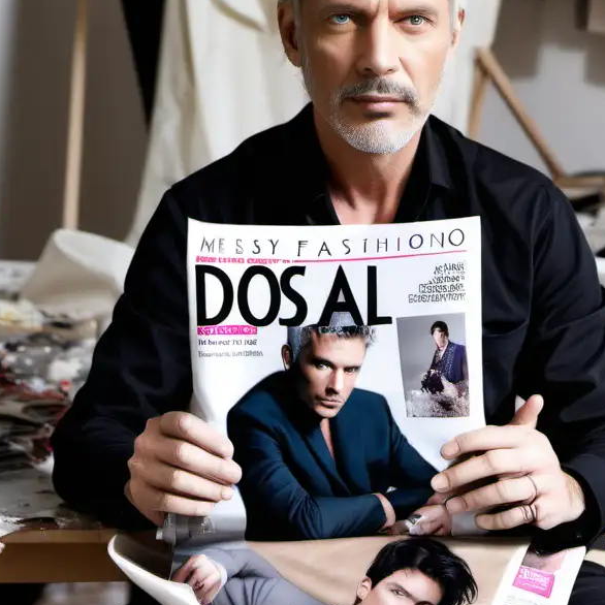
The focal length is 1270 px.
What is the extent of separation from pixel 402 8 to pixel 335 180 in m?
0.18

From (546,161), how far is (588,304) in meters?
1.75

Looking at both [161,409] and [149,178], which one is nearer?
[161,409]

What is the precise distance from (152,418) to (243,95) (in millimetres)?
1516

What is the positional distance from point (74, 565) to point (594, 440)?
1.55 feet

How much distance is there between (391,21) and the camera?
114cm

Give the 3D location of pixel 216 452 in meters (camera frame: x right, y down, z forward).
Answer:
(-0.07, 0.12, 1.03)

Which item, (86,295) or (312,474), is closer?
(312,474)

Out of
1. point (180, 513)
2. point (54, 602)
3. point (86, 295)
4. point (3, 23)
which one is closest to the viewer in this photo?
point (180, 513)

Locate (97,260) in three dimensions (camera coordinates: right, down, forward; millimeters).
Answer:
(-294, -60, 1831)

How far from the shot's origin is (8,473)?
125cm

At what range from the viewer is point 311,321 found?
1047mm

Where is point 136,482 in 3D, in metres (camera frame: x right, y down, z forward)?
(-0.14, 0.15, 1.06)

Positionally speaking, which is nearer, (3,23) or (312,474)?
(312,474)

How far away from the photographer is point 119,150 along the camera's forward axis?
131 inches

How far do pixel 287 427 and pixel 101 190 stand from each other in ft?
7.83

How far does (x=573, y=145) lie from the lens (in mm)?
3395

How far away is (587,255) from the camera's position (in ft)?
3.98

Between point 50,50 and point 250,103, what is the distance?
95 cm

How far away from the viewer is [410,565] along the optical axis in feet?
3.36

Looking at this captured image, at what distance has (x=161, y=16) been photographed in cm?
260

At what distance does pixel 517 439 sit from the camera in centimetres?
103

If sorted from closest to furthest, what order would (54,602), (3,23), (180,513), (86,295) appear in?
(180,513), (86,295), (54,602), (3,23)
